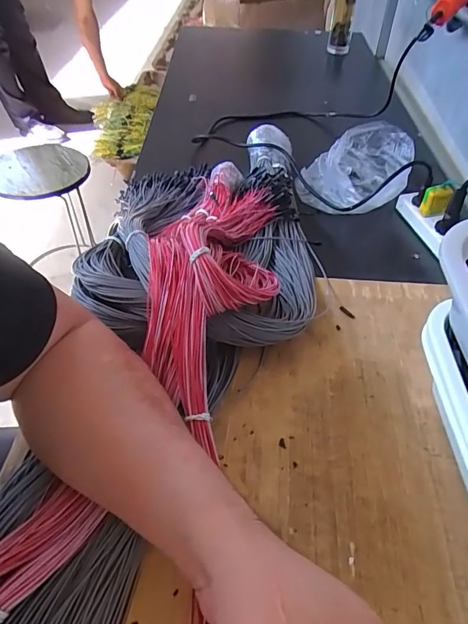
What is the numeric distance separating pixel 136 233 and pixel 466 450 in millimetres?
368

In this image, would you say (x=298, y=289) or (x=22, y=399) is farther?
(x=298, y=289)

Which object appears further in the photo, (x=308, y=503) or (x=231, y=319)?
(x=231, y=319)

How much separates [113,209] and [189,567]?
172.0 centimetres

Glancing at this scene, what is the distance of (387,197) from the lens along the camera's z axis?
0.698 meters

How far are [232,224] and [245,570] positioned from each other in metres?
0.425

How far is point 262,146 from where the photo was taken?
738 mm

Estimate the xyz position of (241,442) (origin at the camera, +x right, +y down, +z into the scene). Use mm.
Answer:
(7, 120, 385)

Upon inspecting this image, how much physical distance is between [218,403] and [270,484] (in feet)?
0.297

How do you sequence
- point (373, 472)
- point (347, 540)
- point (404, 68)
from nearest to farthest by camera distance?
point (347, 540), point (373, 472), point (404, 68)

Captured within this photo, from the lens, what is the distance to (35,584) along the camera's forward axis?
0.289m

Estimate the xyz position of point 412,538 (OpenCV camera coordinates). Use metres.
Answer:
(0.141, 0.179, 0.332)

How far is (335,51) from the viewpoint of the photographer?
1291mm

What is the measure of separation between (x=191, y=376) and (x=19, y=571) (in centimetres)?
18.3

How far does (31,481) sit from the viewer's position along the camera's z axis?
0.353 m

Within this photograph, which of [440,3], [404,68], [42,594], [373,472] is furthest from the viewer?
[404,68]

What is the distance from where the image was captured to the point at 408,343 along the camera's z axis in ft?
1.490

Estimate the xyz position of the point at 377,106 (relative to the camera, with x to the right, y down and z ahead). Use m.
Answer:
(0.406, -0.581, 1.186)

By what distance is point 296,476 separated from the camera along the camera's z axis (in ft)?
1.197

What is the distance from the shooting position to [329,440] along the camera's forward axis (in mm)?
386

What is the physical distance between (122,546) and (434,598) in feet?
0.759

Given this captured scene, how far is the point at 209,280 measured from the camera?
14.17 inches

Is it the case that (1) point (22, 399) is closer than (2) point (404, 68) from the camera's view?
Yes
